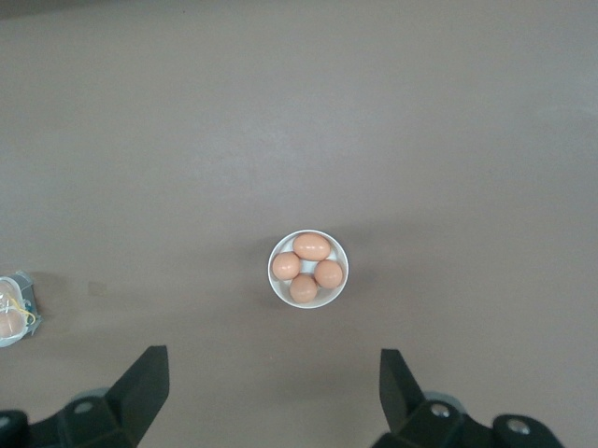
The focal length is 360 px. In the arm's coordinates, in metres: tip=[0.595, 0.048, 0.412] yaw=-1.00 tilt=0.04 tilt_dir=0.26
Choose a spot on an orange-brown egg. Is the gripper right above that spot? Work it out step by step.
Orange-brown egg: pixel (304, 288)
Going straight down, the gripper lands at: (289, 243)
Gap right in the image ~ 0.022 m
Gap up in the image ~ -0.064 m
Image right, in the arm's axes = (cos(yaw), sin(yaw)) = (cos(-1.00), sin(-1.00)) = (0.540, -0.841)
Image up, in the arm's axes = (-sin(yaw), cos(yaw)) = (0.841, 0.540)
Move = gap right * image right + gap up * image up = 0.022 * (0.540, -0.841) + (-0.064) * (0.841, 0.540) = (-0.042, -0.053) m
Goal = tip + move = (0.595, 0.048) + (-0.042, -0.053) = (0.553, -0.005) m
Length of the move = sqrt((-0.042)**2 + (-0.053)**2) = 0.068 m
Lined up (within 0.02 m)? 0.068 >= 0.02, so no
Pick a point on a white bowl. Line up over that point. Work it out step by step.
White bowl: pixel (324, 296)
Going straight down, the gripper lands at: (289, 243)
Gap right in the image ~ 0.053 m
Gap up in the image ~ -0.079 m
Image right, in the arm's axes = (cos(yaw), sin(yaw)) = (cos(-1.00), sin(-1.00)) = (0.540, -0.841)
Image up, in the arm's axes = (-sin(yaw), cos(yaw)) = (0.841, 0.540)
Move = gap right * image right + gap up * image up = 0.053 * (0.540, -0.841) + (-0.079) * (0.841, 0.540) = (-0.038, -0.087) m
Goal = tip + move = (0.595, 0.048) + (-0.038, -0.087) = (0.557, -0.039) m
Length of the move = sqrt((-0.038)**2 + (-0.087)**2) = 0.095 m
Already lined up (within 0.02 m)? 0.095 >= 0.02, so no
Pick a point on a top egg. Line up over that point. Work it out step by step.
Top egg: pixel (312, 247)
Going straight down, the gripper lands at: (289, 243)
Gap right in the image ~ 0.036 m
Gap up in the image ~ -0.004 m
Image right, in the arm's axes = (cos(yaw), sin(yaw)) = (cos(-1.00), sin(-1.00)) = (0.540, -0.841)
Image up, in the arm's axes = (-sin(yaw), cos(yaw)) = (0.841, 0.540)
Move = gap right * image right + gap up * image up = 0.036 * (0.540, -0.841) + (-0.004) * (0.841, 0.540) = (0.016, -0.032) m
Goal = tip + move = (0.595, 0.048) + (0.016, -0.032) = (0.611, 0.016) m
Length of the move = sqrt(0.016**2 + (-0.032)**2) = 0.036 m
Already lined up (within 0.02 m)? 0.036 >= 0.02, so no
